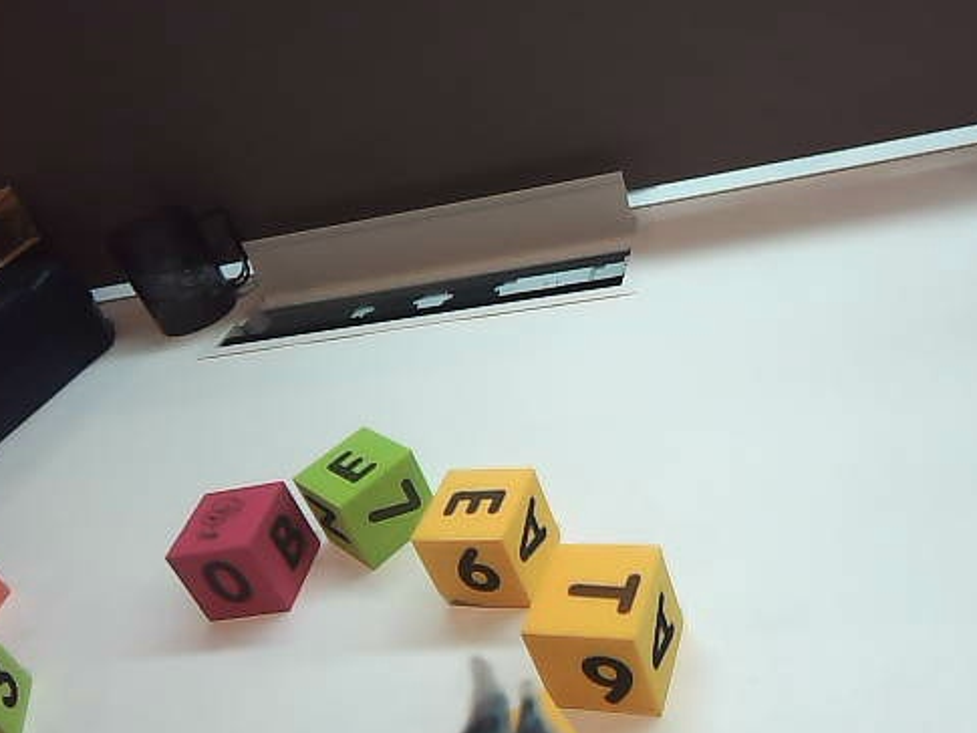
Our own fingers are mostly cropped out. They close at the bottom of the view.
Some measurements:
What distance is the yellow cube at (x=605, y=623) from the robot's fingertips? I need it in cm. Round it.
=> 28
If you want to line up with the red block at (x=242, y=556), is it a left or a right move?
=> left
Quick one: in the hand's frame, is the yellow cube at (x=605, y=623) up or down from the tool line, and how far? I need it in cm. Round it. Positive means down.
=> 20
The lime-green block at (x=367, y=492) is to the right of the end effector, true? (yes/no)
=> No
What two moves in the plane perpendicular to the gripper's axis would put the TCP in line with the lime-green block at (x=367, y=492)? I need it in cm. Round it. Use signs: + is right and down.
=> [-12, 24]
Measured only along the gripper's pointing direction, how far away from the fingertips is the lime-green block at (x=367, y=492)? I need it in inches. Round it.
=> 13
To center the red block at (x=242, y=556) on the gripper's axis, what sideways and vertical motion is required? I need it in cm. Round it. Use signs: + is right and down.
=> [-18, 26]
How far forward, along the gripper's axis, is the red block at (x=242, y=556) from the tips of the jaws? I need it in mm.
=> 292
